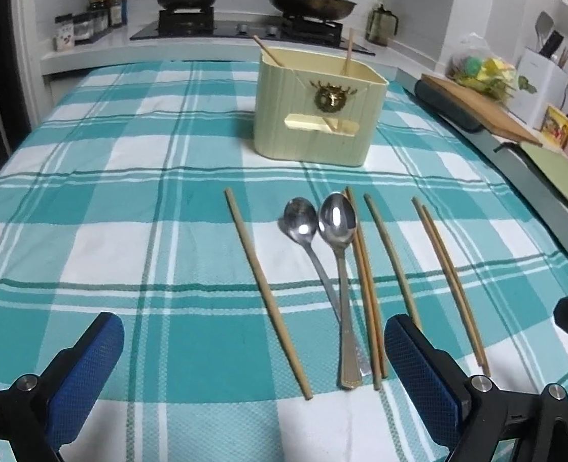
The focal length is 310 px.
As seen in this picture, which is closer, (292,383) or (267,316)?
(292,383)

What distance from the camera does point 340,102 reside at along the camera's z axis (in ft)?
1.137

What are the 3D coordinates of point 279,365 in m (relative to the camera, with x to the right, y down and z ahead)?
(-0.001, 0.094, 0.205)

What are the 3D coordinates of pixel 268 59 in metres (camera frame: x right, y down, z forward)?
(-0.016, -0.229, 0.374)

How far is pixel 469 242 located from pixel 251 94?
456 millimetres

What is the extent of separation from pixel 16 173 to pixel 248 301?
0.356 metres

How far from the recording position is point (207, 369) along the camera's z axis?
7.60 inches

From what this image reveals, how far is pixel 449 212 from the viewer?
382 millimetres

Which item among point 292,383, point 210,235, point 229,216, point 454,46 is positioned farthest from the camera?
point 454,46

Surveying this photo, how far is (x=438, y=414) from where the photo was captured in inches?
2.71

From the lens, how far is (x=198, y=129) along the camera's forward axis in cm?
43.1

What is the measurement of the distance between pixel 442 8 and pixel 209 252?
113.6 cm

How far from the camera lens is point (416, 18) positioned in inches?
36.83

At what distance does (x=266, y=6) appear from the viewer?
1070mm

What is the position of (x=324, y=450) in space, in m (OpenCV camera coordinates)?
(0.029, 0.139, 0.163)

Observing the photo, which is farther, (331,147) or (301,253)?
(331,147)

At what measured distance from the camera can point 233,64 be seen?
0.694m

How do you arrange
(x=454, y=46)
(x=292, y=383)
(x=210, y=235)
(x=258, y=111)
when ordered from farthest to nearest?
(x=454, y=46)
(x=258, y=111)
(x=210, y=235)
(x=292, y=383)

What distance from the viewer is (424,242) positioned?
1.077 ft

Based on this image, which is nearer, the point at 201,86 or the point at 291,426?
the point at 291,426

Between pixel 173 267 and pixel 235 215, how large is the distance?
0.087 meters

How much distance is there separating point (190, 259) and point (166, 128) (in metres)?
0.254

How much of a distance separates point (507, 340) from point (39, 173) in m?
0.573
